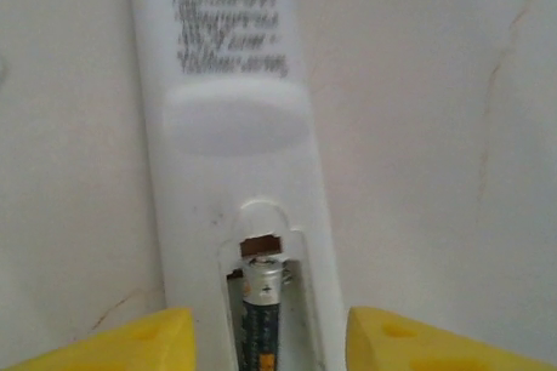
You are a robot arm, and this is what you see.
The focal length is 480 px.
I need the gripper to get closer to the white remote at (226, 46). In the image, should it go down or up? up
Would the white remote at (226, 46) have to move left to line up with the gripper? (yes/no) No
